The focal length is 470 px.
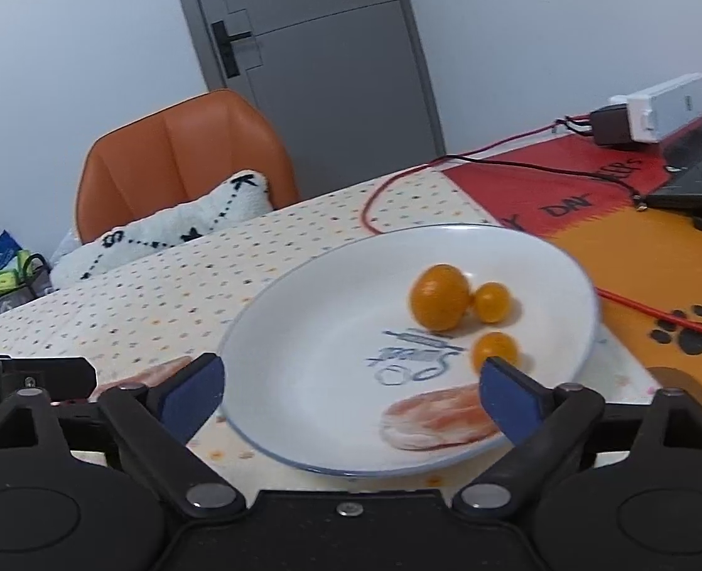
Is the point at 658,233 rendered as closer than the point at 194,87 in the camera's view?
Yes

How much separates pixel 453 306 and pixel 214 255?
0.32m

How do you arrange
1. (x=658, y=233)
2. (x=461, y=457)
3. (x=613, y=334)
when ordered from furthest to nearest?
(x=658, y=233)
(x=613, y=334)
(x=461, y=457)

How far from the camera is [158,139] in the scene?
0.93m

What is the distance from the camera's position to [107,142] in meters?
0.90

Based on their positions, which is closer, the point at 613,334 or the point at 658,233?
the point at 613,334

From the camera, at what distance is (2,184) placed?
1.64 metres

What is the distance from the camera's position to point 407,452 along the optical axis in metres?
0.20

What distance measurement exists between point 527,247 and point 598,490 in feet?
0.77

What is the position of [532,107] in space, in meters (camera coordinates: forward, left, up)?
(1.117, -0.486, 0.467)

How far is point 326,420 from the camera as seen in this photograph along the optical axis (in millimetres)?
239

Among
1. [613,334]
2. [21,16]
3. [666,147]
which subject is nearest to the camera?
[613,334]

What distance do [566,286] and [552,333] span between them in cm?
2.8

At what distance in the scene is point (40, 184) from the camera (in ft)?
5.53

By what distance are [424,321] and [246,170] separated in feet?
2.45

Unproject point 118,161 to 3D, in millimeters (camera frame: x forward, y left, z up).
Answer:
(894, 501, 259)

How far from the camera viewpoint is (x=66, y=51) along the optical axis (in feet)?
4.83

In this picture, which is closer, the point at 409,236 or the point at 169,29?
the point at 409,236

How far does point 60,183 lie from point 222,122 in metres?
1.27

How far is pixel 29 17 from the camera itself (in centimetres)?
135.9

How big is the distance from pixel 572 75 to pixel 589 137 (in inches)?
20.04

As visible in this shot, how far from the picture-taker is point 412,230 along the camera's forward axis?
0.33m

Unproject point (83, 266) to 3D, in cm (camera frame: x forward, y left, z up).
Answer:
(79.7, 51.3, 2.9)
